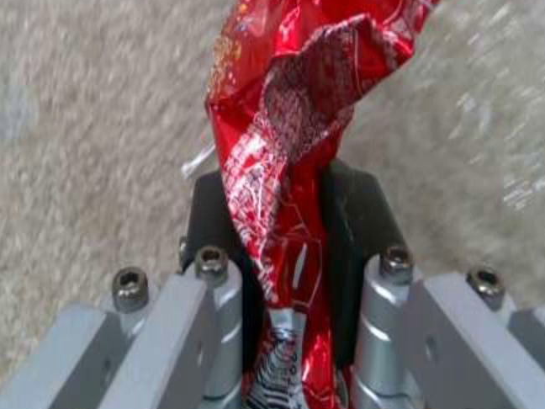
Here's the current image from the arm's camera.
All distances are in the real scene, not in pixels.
The vector from point column 517, row 16 to point column 510, row 251 has a length of 6 cm.
The vector from point column 383, row 316 to point column 120, row 230 has a length of 8 cm.
The vector from point column 76, row 107 to point column 509, row 226 has a length of 15 cm.
Between point column 383, row 316 and point column 196, row 11, the lens is nearest to point column 383, row 316.
From the viewpoint of this photo, point column 120, row 230 is 13 cm away.
The depth of point column 509, row 226 is 14 cm.
The camera sees point column 510, row 251 at a depth of 14 cm.
From the lens, point column 517, row 16 is about 14 cm away.
